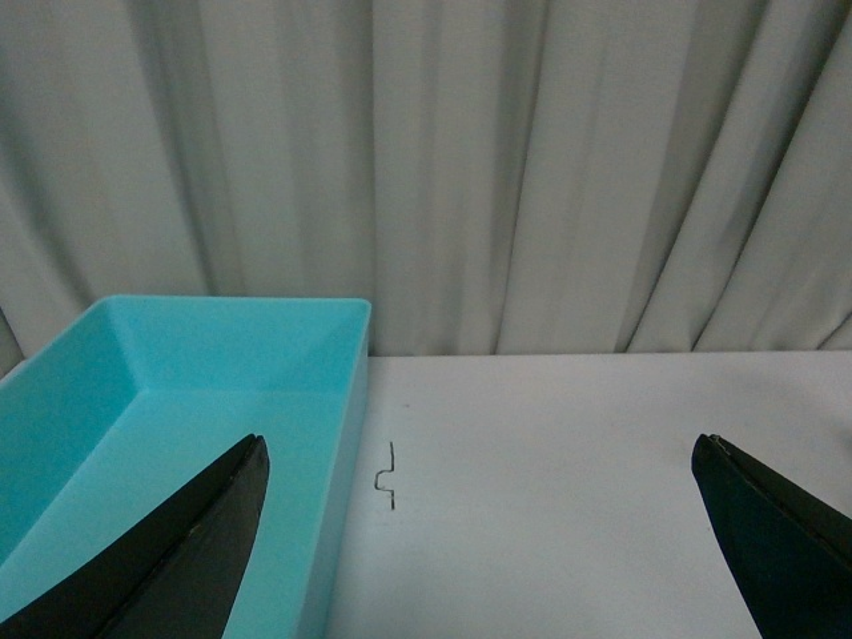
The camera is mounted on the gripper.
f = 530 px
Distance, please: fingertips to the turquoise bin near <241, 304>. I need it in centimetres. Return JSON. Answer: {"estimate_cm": 38.7}
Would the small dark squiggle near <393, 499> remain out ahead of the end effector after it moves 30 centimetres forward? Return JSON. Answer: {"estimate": false}
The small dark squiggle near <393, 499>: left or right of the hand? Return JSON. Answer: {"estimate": "left"}
